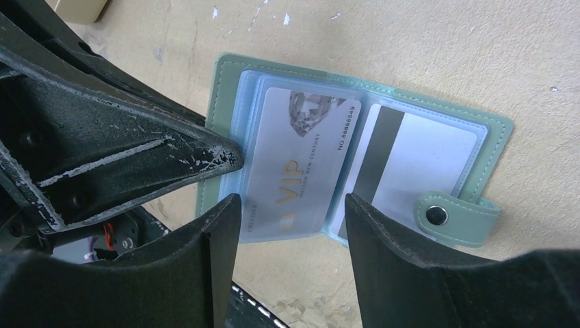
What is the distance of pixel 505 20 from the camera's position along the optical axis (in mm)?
134

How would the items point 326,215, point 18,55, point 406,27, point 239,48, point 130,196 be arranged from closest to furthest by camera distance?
point 18,55, point 130,196, point 406,27, point 326,215, point 239,48

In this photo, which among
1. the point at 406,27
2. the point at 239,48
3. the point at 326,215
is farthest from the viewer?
the point at 239,48

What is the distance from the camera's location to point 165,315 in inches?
2.52

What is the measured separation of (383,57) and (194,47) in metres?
0.166

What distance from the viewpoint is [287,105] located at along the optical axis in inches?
5.43

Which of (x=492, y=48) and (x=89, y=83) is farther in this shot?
(x=492, y=48)

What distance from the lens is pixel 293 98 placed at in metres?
0.138

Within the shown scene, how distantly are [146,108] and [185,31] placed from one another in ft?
0.559

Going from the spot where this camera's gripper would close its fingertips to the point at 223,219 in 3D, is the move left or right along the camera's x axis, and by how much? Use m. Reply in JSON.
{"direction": "left", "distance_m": 0.025}

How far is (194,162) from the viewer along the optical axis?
0.135 metres

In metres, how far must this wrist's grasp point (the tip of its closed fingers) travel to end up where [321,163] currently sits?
0.027

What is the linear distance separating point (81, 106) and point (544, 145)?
198 millimetres

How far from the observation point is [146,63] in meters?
0.296

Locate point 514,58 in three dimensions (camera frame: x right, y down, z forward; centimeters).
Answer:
(10.1, -5.1, 13.5)

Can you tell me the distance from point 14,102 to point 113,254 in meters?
0.353

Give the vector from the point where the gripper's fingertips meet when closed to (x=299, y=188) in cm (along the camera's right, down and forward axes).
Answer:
(0.4, -0.4, 1.3)

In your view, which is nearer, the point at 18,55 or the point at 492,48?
the point at 18,55

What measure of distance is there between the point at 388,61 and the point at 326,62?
0.128 ft

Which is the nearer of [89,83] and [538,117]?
[89,83]

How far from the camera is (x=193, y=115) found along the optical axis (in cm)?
13.7

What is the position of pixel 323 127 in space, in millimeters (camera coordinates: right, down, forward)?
(14, -21, 151)

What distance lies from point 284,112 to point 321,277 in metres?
0.138

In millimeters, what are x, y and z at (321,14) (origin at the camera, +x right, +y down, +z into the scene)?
(16, -96, 183)

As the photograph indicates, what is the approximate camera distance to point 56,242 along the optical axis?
34.0cm

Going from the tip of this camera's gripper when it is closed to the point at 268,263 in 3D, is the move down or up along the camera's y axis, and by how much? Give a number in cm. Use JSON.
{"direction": "down", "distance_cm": 6.4}

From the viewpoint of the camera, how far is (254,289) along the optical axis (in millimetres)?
266
